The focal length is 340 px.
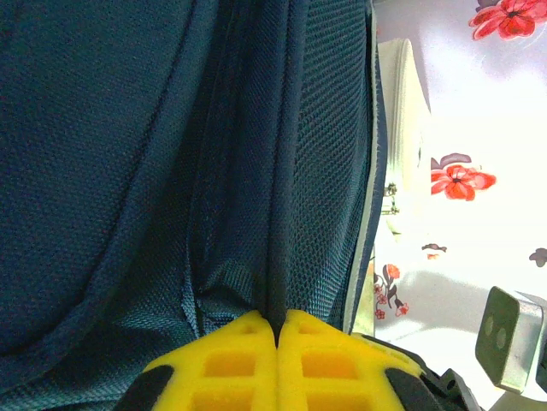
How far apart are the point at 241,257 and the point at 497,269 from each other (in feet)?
2.073

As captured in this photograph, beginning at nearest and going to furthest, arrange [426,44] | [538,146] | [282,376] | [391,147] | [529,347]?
[282,376] < [529,347] < [391,147] < [538,146] < [426,44]

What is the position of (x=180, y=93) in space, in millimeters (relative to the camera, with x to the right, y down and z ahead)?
(-24, -29, 86)

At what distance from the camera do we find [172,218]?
9.4 centimetres

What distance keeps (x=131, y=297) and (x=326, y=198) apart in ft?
0.198

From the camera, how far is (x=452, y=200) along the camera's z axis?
60.0 centimetres

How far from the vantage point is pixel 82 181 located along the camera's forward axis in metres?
0.072

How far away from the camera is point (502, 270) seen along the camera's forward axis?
56.5 centimetres

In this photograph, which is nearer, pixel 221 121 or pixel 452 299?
pixel 221 121

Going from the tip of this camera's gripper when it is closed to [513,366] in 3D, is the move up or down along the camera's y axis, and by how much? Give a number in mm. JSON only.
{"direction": "down", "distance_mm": 42}

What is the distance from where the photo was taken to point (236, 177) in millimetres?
91

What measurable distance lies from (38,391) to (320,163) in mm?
90

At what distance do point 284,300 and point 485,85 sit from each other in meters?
0.642

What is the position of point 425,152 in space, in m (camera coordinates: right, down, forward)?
(0.241, -0.083, 0.531)

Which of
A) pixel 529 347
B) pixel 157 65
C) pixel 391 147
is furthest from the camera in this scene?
pixel 391 147

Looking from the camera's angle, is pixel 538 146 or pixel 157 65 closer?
pixel 157 65

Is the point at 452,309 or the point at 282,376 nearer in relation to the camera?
the point at 282,376

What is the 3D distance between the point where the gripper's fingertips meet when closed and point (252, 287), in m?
0.018

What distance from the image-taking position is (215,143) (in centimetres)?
9.8

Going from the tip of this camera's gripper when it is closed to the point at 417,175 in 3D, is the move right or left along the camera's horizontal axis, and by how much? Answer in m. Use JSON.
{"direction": "right", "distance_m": 0.200}

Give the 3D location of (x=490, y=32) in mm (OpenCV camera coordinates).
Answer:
(360, -287, 553)

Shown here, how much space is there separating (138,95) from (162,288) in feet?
0.167

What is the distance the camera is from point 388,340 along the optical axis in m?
0.675

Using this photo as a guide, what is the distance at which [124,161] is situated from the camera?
0.078 meters

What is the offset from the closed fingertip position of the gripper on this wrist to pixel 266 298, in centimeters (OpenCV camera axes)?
(-0.3, -0.8, -1.7)

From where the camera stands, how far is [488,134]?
565mm
